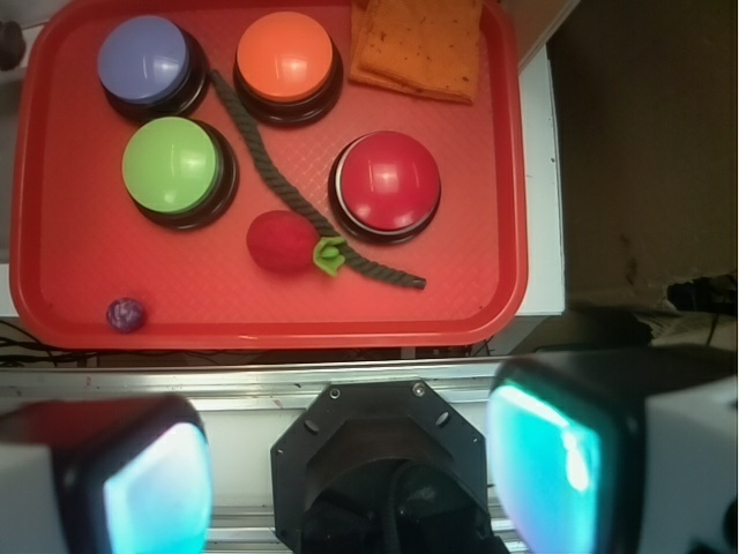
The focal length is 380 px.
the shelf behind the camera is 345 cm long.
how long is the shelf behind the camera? 345 cm
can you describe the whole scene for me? a red tray sits on a white surface, holding four round buttons in blue, orange, green and red. a dark twisted cord lies across the tray next to a red toy with a green leafy top, and there's a folded orange cloth and a small purple ball too. part of a gripper shows along the bottom, with a glossy bluish-green glow on its fingers.
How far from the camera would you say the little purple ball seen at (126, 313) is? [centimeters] 27.4 cm.
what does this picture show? it's a view from above of a tray with colored buttons and a few small items on it, with a robot gripper at the bottom.
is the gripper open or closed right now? it's open, with the two fingers well apart.
